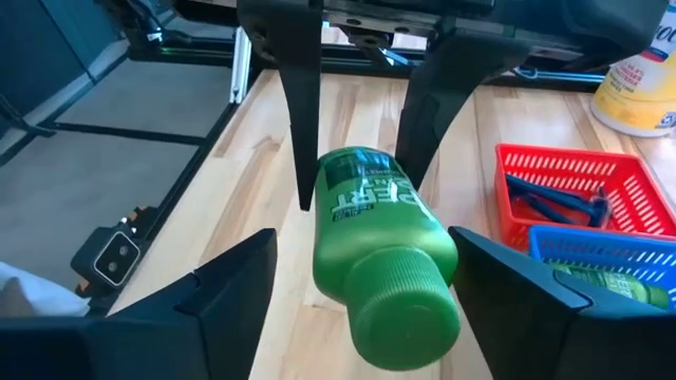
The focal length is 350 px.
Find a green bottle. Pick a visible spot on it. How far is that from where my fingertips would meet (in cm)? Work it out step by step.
Where the fingertips would meet: pixel (370, 248), depth ~ 10.9 cm
Green bottle: pixel (386, 252), depth ~ 8.0 cm
Forward = object depth - fingertip depth = 8.0 - 10.9 = -2.9 cm
Right of the fingertips ~ 0.1 cm
Down from the fingertips ~ -0.4 cm
Total distance = sqrt(forward**2 + right**2 + down**2) = sqrt((-2.9)**2 + 0.1**2 + (-0.4)**2) = 2.9 cm
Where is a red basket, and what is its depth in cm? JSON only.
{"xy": [574, 172], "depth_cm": 40.0}
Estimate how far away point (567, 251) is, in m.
0.327
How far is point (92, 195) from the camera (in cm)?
157.6
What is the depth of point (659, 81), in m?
0.424
